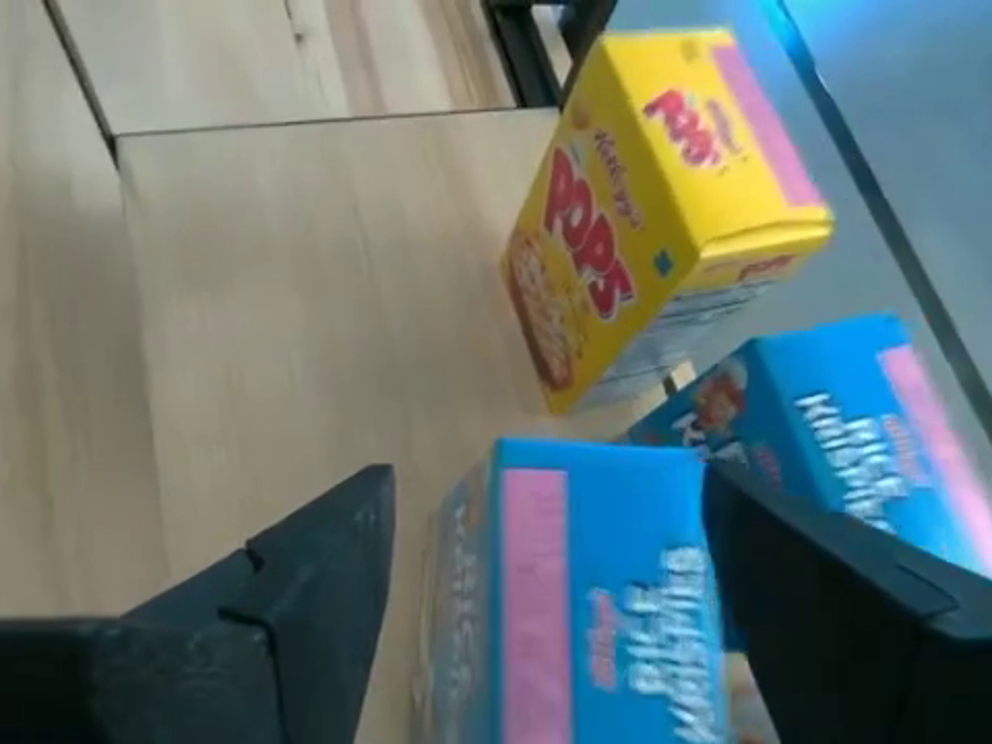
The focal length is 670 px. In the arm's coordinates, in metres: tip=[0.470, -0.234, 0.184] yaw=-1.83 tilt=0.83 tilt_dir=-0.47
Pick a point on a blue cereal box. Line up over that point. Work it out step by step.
Blue cereal box: pixel (598, 600)
Spot straight below the gripper: (531, 512)
Offset right in the image ≈ 0.012 m
Offset up in the image ≈ -0.014 m
Image right, in the arm's axes = (cos(yaw), sin(yaw)) = (cos(-1.83), sin(-1.83)) = (-0.256, -0.967)
Image up, in the arm's axes = (-sin(yaw), cos(yaw)) = (0.967, -0.256)
Move = offset right × image right + offset up × image up = 0.012 × (-0.256, -0.967) + (-0.014) × (0.967, -0.256) = (-0.017, -0.008) m
Goal = tip + move = (0.470, -0.234) + (-0.017, -0.008) = (0.453, -0.242) m
Length of the move = √((-0.017)² + (-0.008)²) = 0.019 m
Lined up before moving (within 0.02 m)? 0.019 < 0.02, so yes
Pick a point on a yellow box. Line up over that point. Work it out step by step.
Yellow box: pixel (662, 197)
Spot straight below the gripper: (531, 512)
Offset right in the image ≈ 0.036 m
Offset up in the image ≈ 0.083 m
Image right, in the arm's axes = (cos(yaw), sin(yaw)) = (cos(-1.83), sin(-1.83)) = (-0.256, -0.967)
Image up, in the arm's axes = (-sin(yaw), cos(yaw)) = (0.967, -0.256)
Move = offset right × image right + offset up × image up = 0.036 × (-0.256, -0.967) + 0.083 × (0.967, -0.256) = (0.071, -0.056) m
Goal = tip + move = (0.470, -0.234) + (0.071, -0.056) = (0.541, -0.290) m
Length of the move = √(0.071² + (-0.056)²) = 0.090 m
Lined up before moving (within 0.02 m)? 0.090 ≥ 0.02, so no
